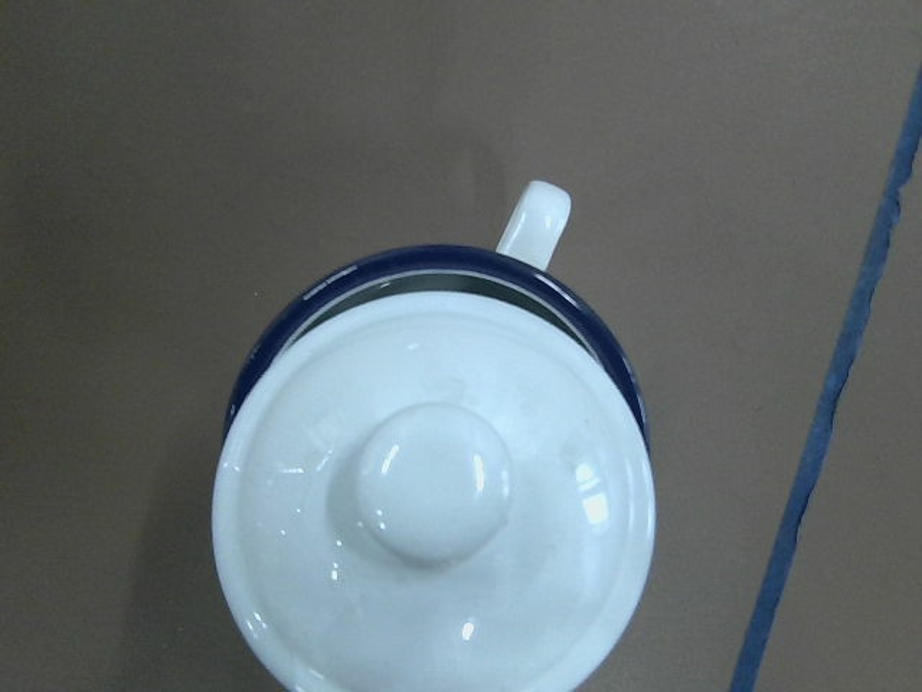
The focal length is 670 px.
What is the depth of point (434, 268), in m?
0.172
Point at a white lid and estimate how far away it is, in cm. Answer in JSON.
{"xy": [434, 489], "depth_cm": 13.5}
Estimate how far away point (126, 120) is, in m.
0.261
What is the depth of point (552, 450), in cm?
14.4
